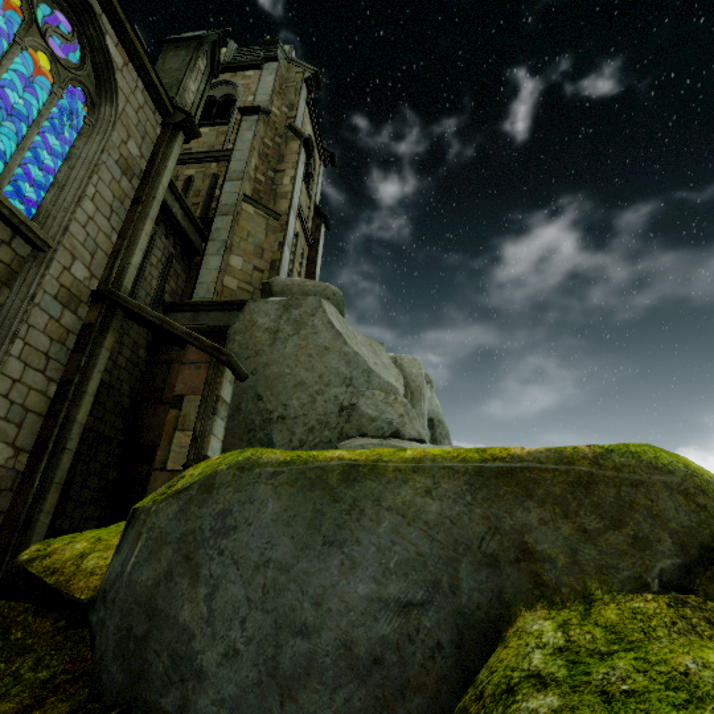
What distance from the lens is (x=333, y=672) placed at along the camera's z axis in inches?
75.4

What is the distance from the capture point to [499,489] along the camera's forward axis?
7.05 ft

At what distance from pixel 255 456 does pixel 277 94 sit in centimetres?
2015

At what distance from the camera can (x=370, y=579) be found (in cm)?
208

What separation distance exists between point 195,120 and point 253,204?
10.6 ft

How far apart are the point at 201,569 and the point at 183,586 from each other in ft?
0.42

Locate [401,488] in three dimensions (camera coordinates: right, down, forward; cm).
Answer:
(24, 73, 232)

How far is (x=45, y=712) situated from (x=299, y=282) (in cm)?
1156

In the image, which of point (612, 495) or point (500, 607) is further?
point (612, 495)

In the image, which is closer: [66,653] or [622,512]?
[622,512]

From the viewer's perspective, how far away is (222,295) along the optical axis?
1307cm

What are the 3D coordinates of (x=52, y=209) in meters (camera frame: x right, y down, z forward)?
(-6.24, -3.00, 8.79)

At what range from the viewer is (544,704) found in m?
1.19

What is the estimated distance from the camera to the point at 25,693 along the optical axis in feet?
9.42

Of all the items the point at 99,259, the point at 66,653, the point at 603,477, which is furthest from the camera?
the point at 99,259

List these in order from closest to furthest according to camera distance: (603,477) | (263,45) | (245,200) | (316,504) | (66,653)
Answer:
1. (603,477)
2. (316,504)
3. (66,653)
4. (245,200)
5. (263,45)

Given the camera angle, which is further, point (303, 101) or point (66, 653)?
point (303, 101)

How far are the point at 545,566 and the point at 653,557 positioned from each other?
43 centimetres

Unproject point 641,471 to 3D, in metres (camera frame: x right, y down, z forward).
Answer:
(1.38, 0.56, 2.02)

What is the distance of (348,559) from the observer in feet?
7.13

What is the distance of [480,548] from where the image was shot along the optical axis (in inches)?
78.8

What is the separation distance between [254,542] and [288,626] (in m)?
0.48

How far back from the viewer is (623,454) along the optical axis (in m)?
2.16
